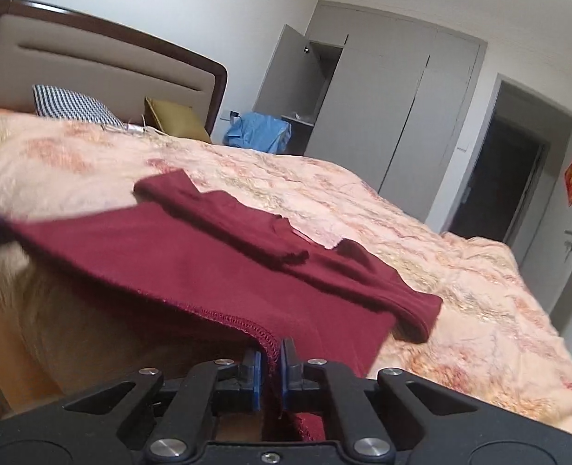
Q1. How do pixel (x=563, y=177) and pixel (x=65, y=129) compare, which is closer to the camera?
A1. pixel (x=65, y=129)

Q2. depth of pixel (x=440, y=285)
A2. ~0.68 metres

Q3. How far is pixel (x=483, y=185) from me, looking through this camera?
A3. ~3.93 metres

Q4. What distance is the peach bedspread near (x=475, y=278) from the camera at?
A4. ~0.82 metres

Q5. how far is it pixel (x=351, y=131) to the peach bedspread near (x=475, y=278)
A5. ~2.58 metres

Q6. Can you tell how much farther the camera is from pixel (x=448, y=137) than from pixel (x=141, y=91)?
A6. ~0.92 metres

Q7. Give the depth of pixel (x=351, y=131) relative to the camera.
A7. ~3.17 metres

